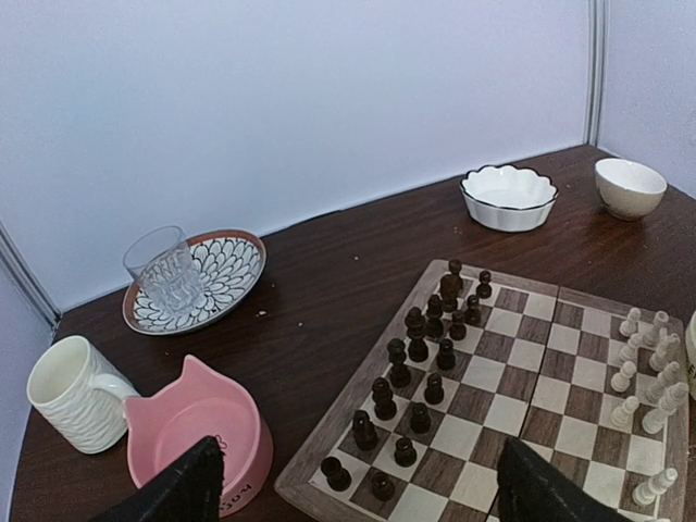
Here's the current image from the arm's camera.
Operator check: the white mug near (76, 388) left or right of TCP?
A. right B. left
B. left
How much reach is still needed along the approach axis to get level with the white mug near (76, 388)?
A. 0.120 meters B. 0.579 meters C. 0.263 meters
A. 0.120 meters
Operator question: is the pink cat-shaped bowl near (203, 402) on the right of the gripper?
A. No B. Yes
A. No
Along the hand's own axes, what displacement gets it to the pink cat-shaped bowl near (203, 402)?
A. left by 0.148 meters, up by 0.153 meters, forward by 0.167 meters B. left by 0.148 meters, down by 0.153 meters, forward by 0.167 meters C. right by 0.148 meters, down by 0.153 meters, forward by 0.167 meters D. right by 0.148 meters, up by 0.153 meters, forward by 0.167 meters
B. left by 0.148 meters, down by 0.153 meters, forward by 0.167 meters
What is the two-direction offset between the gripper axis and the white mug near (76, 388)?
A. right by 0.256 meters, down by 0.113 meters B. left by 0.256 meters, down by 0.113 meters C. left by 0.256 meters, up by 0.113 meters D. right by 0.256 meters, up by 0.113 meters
B. left by 0.256 meters, down by 0.113 meters
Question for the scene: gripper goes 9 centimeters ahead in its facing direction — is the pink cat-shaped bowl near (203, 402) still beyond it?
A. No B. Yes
B. Yes
